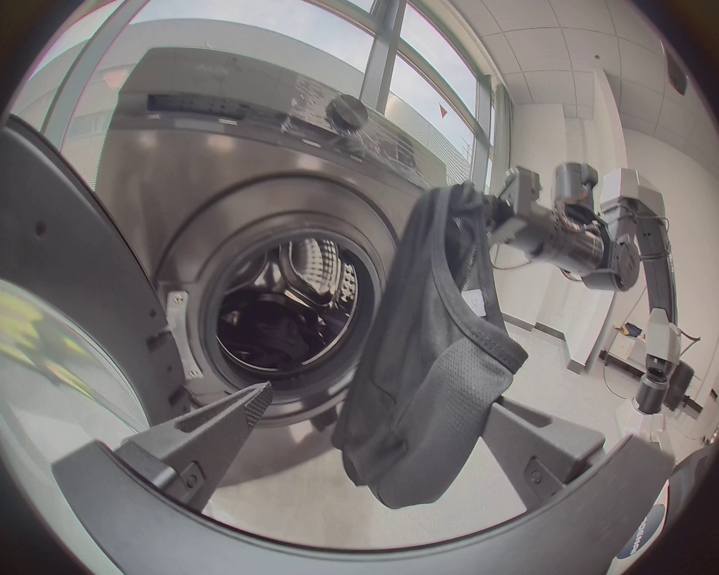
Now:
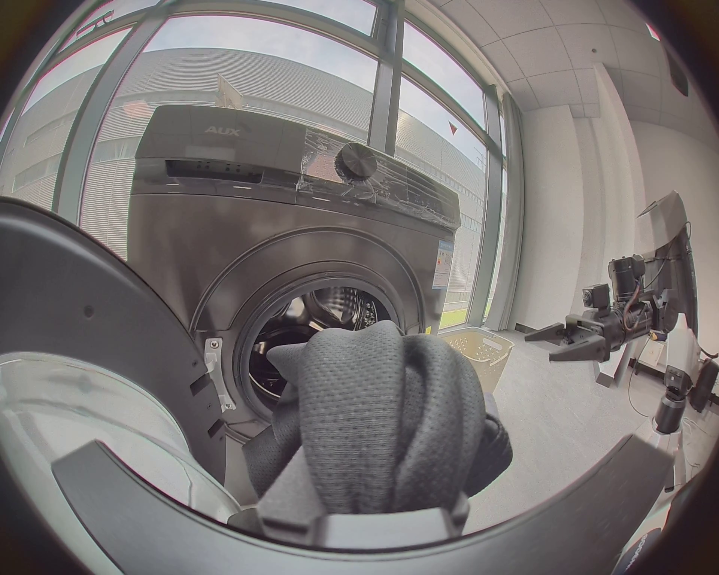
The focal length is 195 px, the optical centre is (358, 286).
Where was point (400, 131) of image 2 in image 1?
[388, 112]
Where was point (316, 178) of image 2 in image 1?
[304, 122]
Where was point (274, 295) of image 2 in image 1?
[248, 243]
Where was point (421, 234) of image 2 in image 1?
[407, 198]
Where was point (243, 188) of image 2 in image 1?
[227, 123]
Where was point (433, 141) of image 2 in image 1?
[422, 122]
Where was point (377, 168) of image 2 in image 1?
[368, 122]
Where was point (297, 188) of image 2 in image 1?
[283, 129]
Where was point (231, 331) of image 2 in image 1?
[199, 283]
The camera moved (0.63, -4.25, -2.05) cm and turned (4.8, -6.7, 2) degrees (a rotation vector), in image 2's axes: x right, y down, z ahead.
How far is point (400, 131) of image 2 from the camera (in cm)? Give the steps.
Same point in image 1: (388, 112)
Lens distortion: too large to triangulate
Depth ≈ 95.4 cm
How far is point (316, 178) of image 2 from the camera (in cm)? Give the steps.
Same point in image 1: (304, 122)
Lens distortion: too large to triangulate
Depth ≈ 24.2 cm
